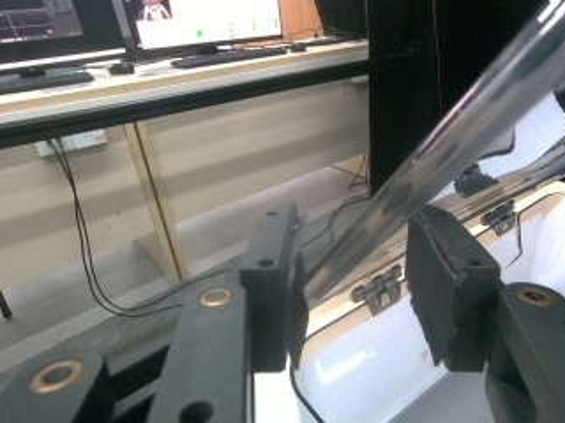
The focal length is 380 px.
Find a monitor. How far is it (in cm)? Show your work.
Pixel: (173, 25)
Edge pixels: (129, 29), (281, 29)
Apparent span = 281 - 129 = 152 px
True span ≈ 59.7 cm
Distance = focal length · true span / apparent span = 380 · 59.7 / 152 = 149.2 cm
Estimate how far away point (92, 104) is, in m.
0.820
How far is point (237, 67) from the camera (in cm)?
125.9
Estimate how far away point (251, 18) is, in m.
1.544
